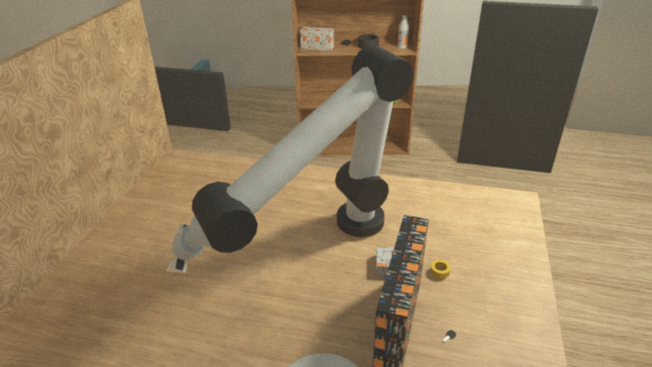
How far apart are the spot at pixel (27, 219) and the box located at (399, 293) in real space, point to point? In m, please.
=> 0.90
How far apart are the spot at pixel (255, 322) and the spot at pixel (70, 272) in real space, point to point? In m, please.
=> 0.53
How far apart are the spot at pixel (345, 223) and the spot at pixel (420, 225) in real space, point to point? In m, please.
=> 0.31
